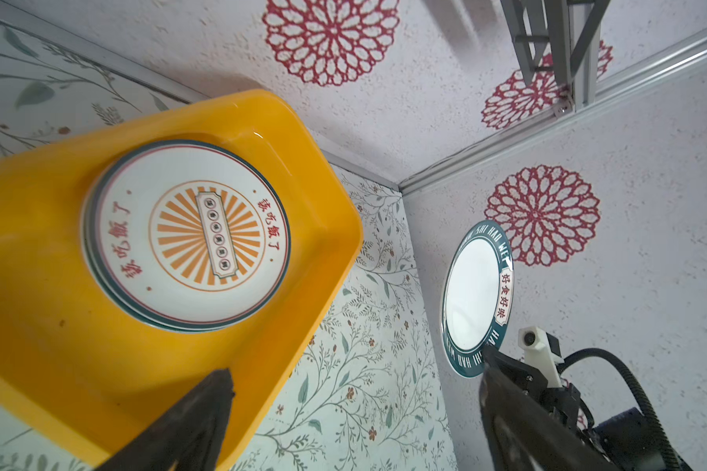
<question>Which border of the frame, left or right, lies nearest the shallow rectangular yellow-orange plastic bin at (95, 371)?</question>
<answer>left</answer>
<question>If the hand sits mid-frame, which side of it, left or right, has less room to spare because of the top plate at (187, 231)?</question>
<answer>left</answer>
